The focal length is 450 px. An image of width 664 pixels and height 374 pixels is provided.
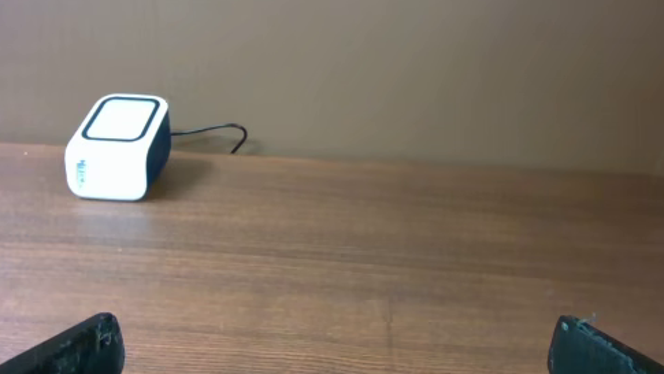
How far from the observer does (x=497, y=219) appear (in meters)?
0.508

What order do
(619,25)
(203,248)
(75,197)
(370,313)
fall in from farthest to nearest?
(619,25) → (75,197) → (203,248) → (370,313)

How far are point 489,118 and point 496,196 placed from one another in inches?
4.77

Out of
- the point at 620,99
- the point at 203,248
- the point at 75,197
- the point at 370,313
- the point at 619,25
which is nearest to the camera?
the point at 370,313

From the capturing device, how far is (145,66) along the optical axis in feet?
1.925

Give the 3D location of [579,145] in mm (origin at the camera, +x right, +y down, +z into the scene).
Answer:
(355, -59, 627)

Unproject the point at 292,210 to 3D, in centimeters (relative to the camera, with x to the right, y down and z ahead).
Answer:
(-4.4, 2.6, 50.3)

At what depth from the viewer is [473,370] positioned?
318 mm

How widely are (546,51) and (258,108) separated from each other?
1.283 ft

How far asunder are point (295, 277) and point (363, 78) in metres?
0.304

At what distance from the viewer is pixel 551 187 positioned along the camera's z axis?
590 mm

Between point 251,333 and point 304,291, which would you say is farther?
point 304,291

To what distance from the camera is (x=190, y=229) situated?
458mm

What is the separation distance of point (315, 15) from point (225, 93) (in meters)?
0.160

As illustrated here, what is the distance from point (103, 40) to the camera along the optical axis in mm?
572

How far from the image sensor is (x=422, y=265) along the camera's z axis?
42.4cm

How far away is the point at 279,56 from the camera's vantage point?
57.8cm

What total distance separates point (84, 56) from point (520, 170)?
620 mm

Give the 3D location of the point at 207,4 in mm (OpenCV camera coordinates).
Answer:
(-156, -228, 550)

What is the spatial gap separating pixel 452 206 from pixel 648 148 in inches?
13.21

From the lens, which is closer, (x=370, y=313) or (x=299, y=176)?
(x=370, y=313)

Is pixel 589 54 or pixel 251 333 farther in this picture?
pixel 589 54

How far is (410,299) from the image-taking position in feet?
1.253
